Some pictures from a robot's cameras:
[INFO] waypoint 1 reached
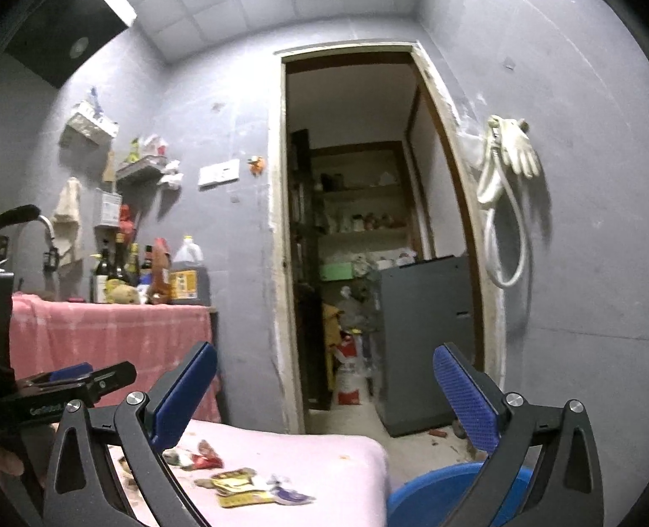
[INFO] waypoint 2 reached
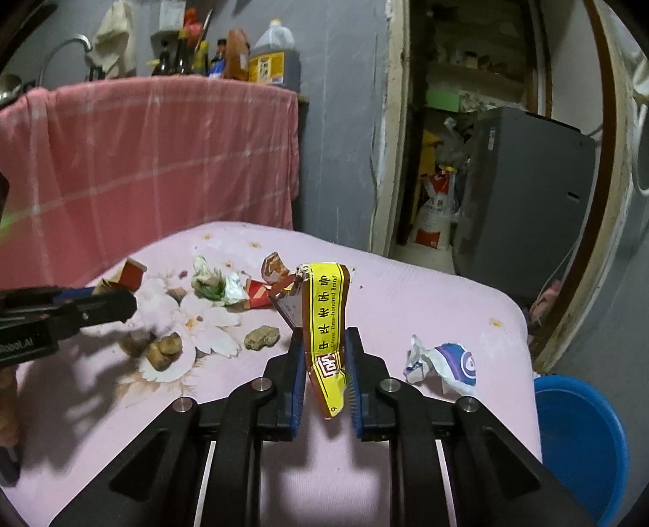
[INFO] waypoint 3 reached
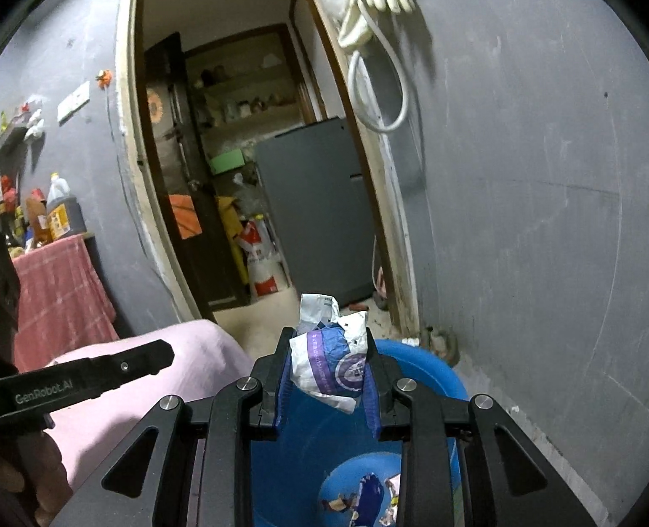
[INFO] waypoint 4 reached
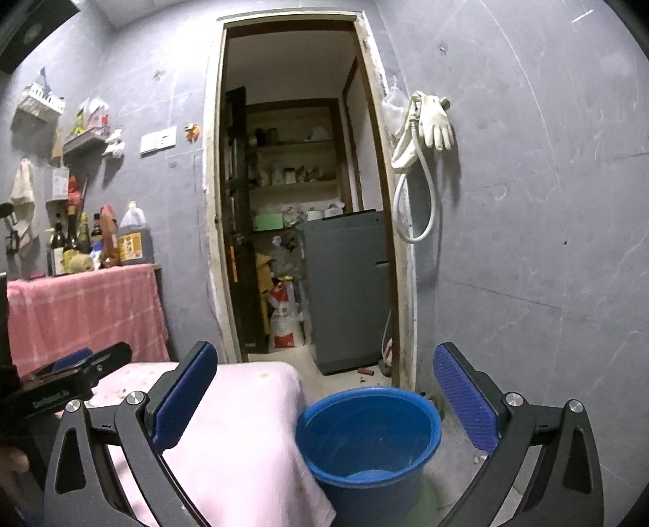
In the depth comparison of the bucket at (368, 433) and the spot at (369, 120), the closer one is the bucket at (368, 433).
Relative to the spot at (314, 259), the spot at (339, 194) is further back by 93.1 cm.
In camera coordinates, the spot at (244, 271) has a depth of 171.1 cm.
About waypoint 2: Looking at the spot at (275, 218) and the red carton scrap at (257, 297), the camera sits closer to the red carton scrap at (257, 297).
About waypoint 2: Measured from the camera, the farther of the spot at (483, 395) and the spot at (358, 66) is the spot at (358, 66).
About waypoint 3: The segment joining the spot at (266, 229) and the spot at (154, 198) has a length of 100.9 cm.
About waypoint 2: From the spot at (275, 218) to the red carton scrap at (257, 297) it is 42.0 cm.
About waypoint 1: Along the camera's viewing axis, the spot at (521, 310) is 69.3 cm out.
